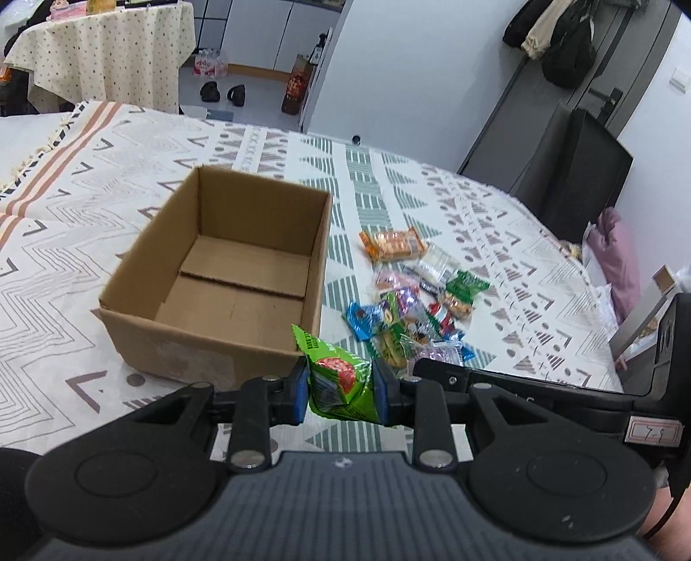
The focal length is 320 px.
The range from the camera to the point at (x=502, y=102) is 133.5 cm.
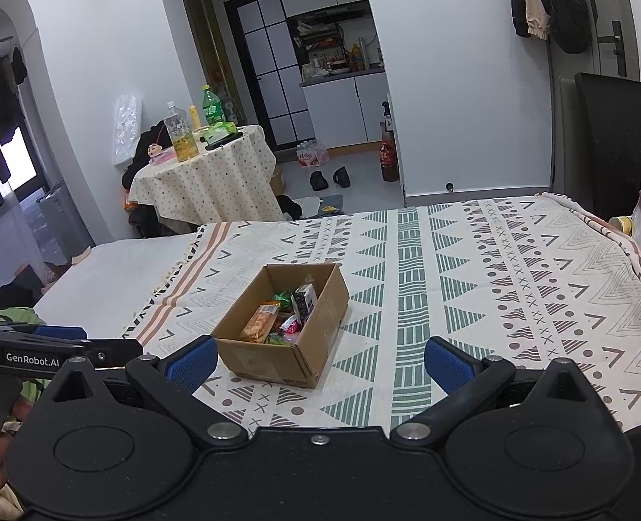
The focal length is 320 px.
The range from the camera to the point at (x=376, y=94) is 248.2 cm.
